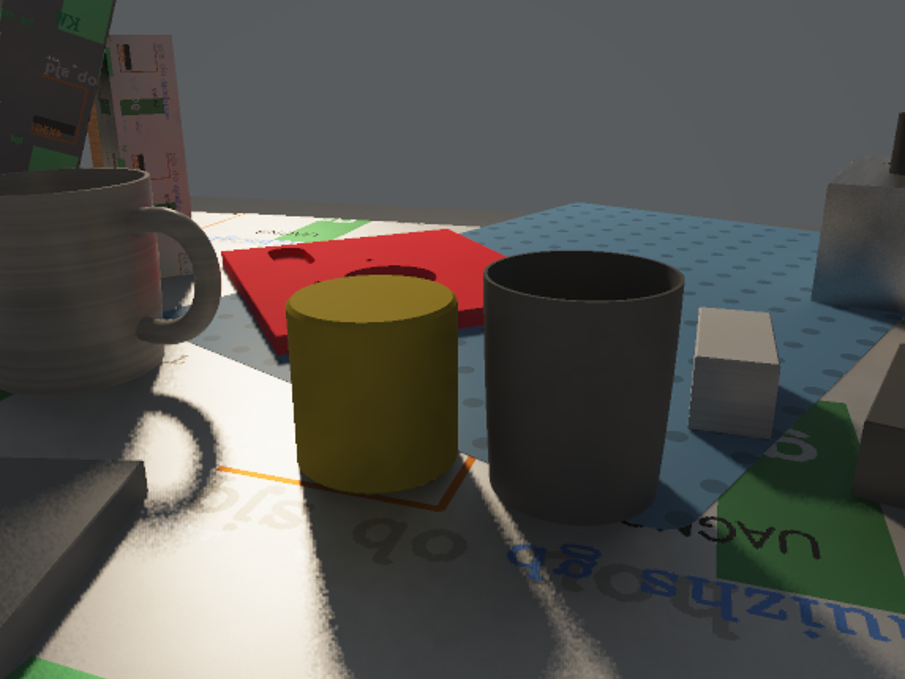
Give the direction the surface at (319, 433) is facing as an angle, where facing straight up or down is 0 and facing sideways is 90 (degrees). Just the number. 90
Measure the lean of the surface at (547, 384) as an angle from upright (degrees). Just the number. 2
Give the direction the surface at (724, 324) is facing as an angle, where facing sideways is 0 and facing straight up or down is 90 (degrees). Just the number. 90
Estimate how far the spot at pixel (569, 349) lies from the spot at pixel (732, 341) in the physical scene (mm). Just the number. 101
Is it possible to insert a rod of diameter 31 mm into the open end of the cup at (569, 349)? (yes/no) yes
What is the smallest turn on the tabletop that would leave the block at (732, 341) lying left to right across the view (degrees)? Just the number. 72
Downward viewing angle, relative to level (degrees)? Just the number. 20
